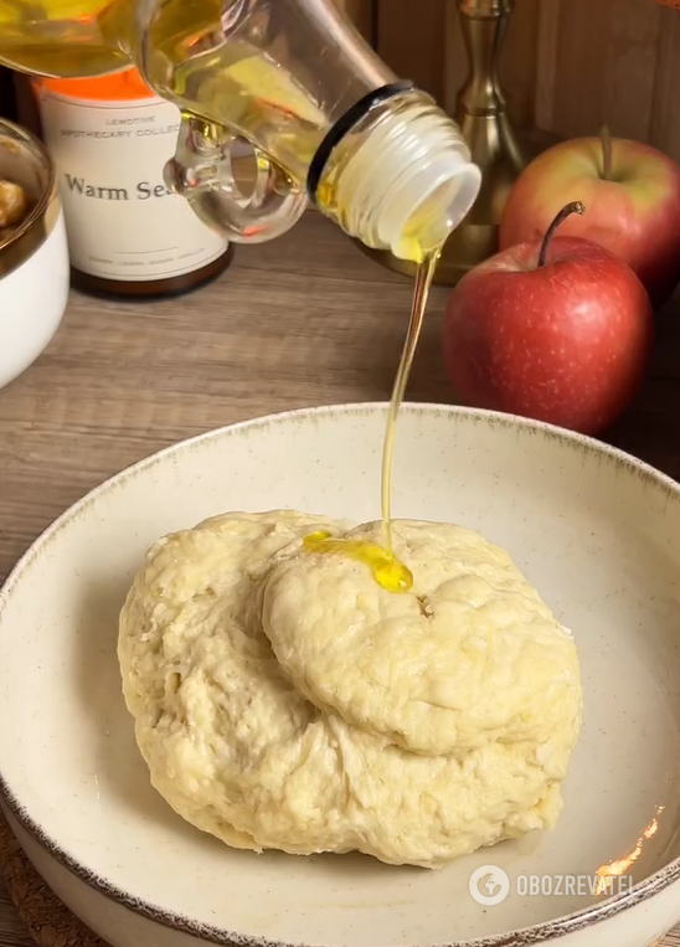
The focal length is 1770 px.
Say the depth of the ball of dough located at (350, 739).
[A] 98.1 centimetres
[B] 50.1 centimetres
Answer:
B
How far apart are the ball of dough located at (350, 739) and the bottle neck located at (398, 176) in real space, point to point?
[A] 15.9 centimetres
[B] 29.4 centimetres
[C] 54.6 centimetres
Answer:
A
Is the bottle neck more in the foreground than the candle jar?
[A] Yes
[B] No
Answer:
A
